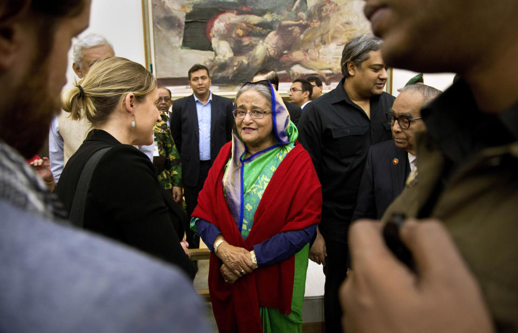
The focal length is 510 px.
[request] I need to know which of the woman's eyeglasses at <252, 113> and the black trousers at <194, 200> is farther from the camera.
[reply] the black trousers
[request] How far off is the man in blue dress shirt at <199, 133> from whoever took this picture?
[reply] roughly 3.41 m
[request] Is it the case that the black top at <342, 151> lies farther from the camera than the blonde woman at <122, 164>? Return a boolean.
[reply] true
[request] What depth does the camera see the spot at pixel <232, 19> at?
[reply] roughly 4.77 m
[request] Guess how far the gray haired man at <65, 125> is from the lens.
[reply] roughly 2.06 m
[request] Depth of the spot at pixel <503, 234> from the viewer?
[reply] roughly 0.91 m
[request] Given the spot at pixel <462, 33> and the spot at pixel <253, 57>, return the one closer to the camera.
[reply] the spot at pixel <462, 33>
